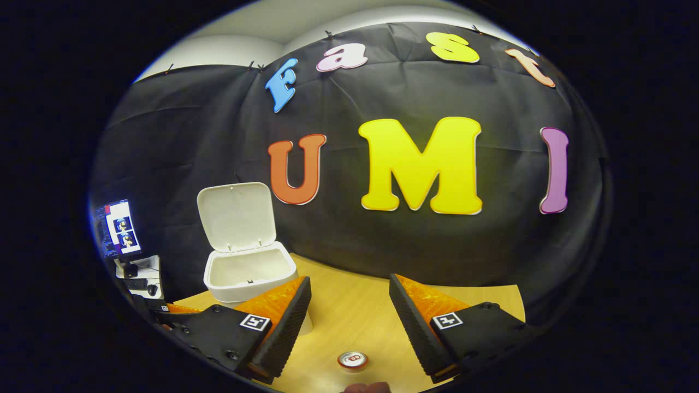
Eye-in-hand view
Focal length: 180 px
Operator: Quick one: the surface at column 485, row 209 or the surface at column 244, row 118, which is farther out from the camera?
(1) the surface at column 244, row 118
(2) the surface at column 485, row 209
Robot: (1) the surface at column 244, row 118
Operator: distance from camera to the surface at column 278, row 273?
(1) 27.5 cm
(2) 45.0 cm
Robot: (2) 45.0 cm
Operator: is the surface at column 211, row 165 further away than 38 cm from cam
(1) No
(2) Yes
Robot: (2) Yes
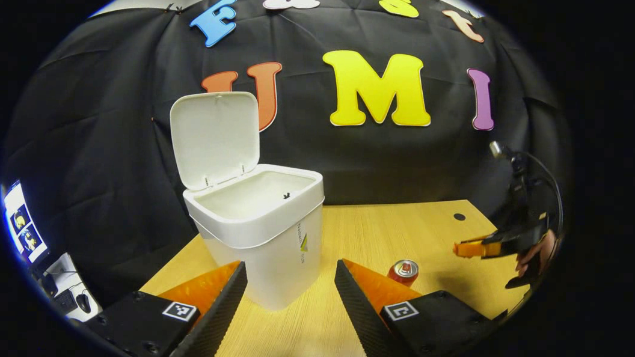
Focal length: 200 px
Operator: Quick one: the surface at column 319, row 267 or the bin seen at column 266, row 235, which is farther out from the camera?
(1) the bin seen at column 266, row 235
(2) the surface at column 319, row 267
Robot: (2) the surface at column 319, row 267
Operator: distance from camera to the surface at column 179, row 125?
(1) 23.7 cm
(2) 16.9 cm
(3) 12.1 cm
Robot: (1) 23.7 cm
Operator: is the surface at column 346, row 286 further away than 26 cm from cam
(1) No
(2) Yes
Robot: (1) No
